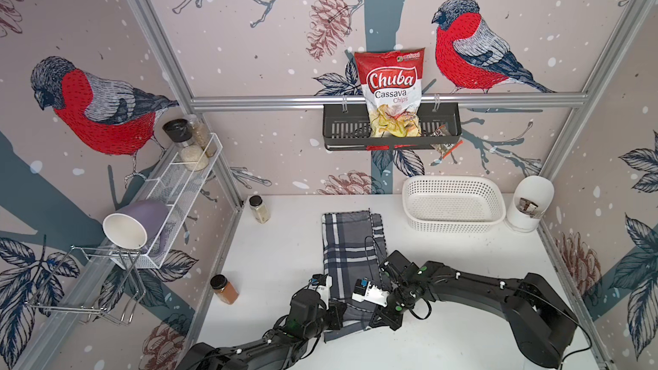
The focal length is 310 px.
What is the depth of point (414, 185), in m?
1.213
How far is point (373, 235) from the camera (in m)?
1.111
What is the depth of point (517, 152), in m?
1.160
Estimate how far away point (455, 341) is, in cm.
87.7
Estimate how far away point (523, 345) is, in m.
0.511
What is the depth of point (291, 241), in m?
1.107
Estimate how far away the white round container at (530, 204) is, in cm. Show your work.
True size ≈ 20.4 cm
Edge pixels: (523, 233), (537, 176)
Apparent size = √((537 - 523)² + (233 - 176)²) = 59 px
Depth = focal length × true size / apparent size = 310 × 20.4 / 59 = 107.2 cm
